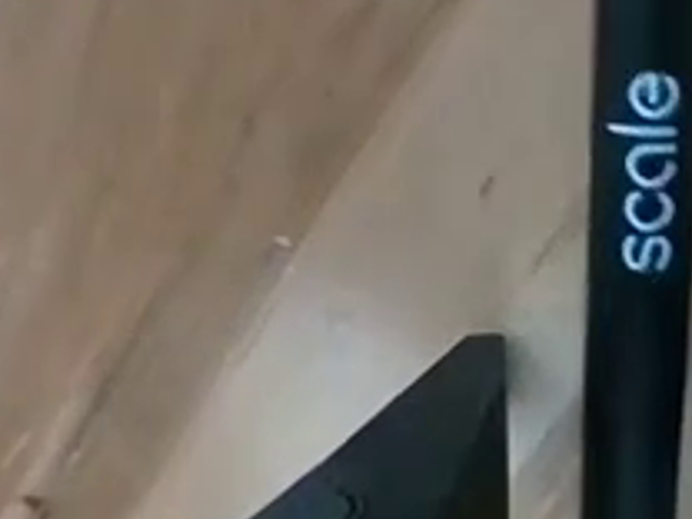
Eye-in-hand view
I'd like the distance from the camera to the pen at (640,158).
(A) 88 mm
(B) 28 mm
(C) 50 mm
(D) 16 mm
(A) 88 mm
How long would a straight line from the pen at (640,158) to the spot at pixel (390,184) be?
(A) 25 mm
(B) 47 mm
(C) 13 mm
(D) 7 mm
(A) 25 mm
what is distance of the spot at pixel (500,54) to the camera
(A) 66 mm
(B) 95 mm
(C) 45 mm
(B) 95 mm
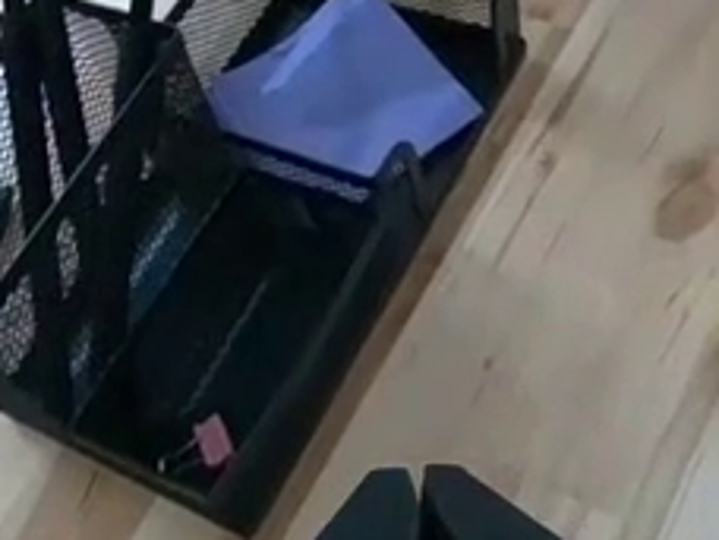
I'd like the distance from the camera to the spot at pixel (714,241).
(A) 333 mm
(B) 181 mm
(A) 333 mm
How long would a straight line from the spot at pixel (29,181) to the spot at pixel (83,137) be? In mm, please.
21 mm
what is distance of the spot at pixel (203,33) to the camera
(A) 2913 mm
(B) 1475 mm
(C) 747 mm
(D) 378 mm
(D) 378 mm
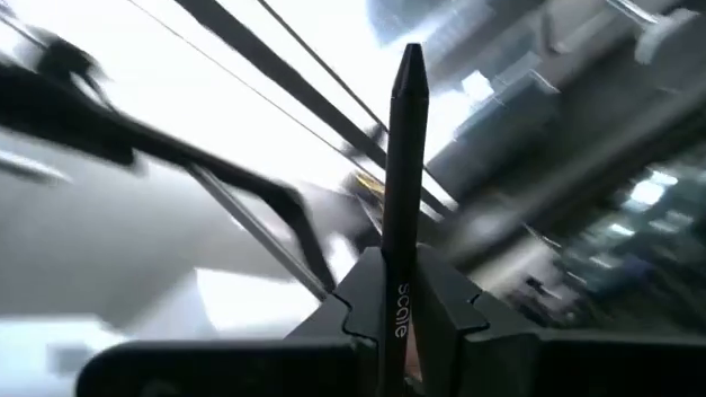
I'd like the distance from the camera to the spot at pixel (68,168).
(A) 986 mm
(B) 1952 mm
(B) 1952 mm
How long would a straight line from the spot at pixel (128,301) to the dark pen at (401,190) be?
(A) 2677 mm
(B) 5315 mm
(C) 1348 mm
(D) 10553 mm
(A) 2677 mm
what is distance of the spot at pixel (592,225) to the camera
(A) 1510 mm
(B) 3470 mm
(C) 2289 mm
(B) 3470 mm
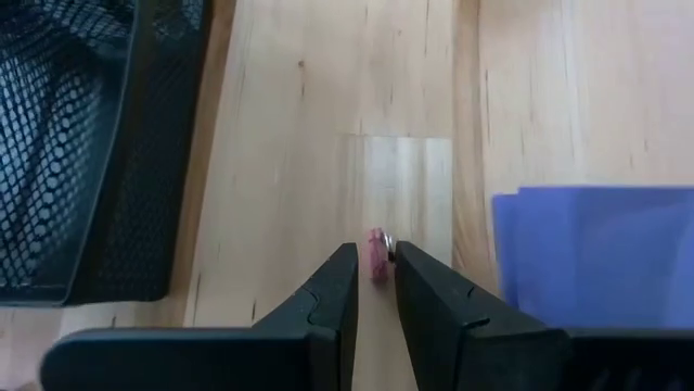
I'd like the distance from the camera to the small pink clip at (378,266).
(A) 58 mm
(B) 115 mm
(B) 115 mm
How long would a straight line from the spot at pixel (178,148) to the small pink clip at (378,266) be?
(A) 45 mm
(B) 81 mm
(B) 81 mm
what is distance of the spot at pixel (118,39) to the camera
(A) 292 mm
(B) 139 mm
(B) 139 mm
